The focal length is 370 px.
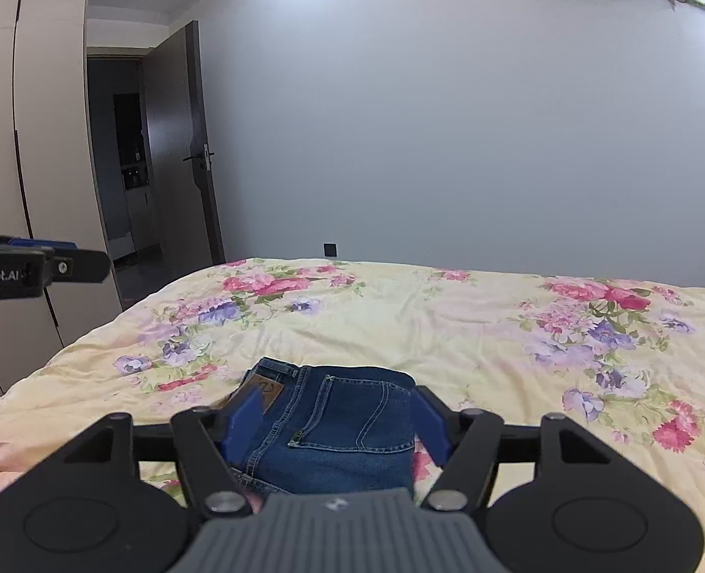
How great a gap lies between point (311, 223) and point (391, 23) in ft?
4.359

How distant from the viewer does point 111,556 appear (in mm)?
36

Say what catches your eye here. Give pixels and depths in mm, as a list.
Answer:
- floral bed sheet (469, 346): 636 mm
- open dark door (201, 154): 2152 mm

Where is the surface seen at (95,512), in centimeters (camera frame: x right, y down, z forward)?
(-4.2, 3.7, 4.3)

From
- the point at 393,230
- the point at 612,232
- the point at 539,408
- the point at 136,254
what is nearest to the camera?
the point at 539,408

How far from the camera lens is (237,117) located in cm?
232.9

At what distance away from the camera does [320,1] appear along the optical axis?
1828 mm

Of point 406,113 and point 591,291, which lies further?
point 406,113

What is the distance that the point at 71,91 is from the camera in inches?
52.35

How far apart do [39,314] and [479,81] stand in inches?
97.19

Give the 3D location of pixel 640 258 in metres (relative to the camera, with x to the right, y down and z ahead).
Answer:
(1.516, -0.164, 1.558)

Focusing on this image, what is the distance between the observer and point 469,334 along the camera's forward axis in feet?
2.204

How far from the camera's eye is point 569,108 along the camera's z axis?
151.0cm

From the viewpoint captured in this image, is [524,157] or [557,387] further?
[524,157]

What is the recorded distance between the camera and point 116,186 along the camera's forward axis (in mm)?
3861

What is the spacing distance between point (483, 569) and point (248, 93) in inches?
104.64

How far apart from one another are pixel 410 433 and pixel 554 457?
1.313ft

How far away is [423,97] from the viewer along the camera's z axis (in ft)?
5.937
